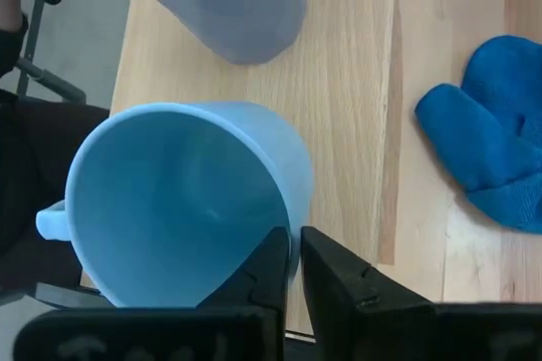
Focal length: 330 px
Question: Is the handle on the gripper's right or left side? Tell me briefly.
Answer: Left, no doubt.

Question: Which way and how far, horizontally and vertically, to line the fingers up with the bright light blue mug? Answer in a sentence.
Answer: Move 1.8 in left and 0.1 in up.

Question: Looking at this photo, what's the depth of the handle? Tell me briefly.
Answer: Around 4.5 in.

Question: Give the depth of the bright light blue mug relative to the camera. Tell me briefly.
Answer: 6.3 in or so.

